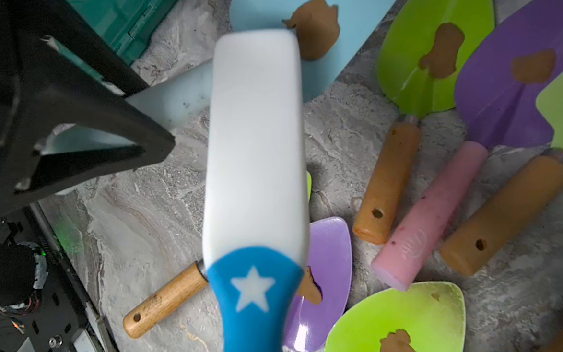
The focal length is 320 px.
estimated 3D distance, the brush at column 254, row 138 to the spot at pixel column 304, row 44: 6.7 centimeters
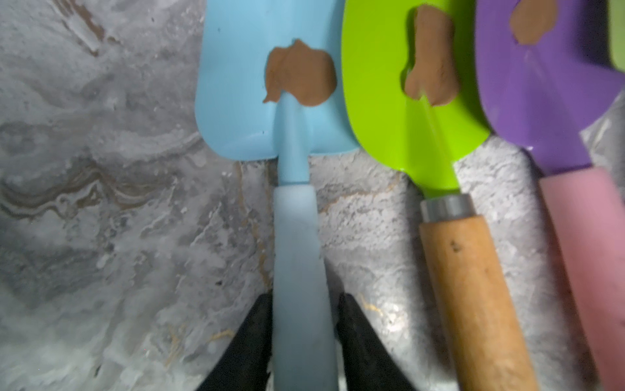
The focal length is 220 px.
estimated 3D distance, the soil at column 300, row 76 to the worktop at column 101, row 220: 11.0 centimeters
